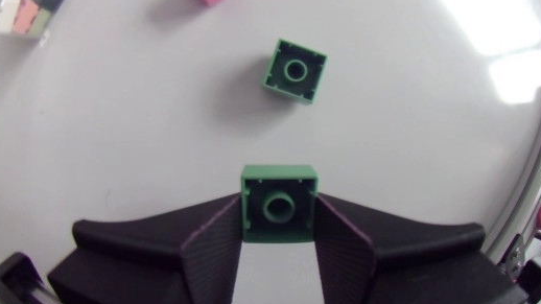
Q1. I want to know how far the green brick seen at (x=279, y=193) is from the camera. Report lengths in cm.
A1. approx. 9.8 centimetres

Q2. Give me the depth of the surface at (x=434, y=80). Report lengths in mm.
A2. approx. 156 millimetres

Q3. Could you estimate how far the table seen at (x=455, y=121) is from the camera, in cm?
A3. approx. 16.0 centimetres

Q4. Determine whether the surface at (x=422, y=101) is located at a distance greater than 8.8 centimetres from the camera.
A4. yes

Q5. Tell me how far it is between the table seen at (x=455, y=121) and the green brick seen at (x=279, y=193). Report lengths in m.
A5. approx. 0.176 metres

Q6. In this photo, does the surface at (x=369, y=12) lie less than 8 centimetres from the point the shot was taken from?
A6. no

